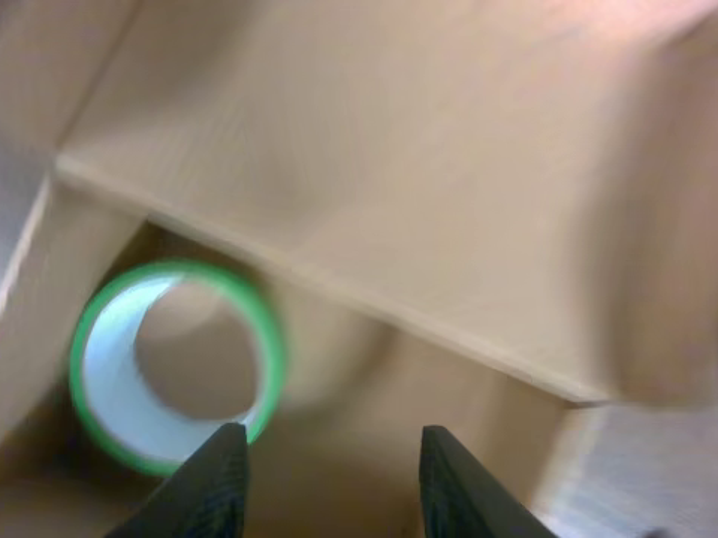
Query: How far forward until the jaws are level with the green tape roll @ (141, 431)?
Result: Roughly 9.5cm.
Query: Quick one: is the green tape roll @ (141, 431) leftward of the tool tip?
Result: Yes.
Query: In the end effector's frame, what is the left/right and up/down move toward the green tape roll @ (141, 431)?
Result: 8.8cm left, 8.6cm down.
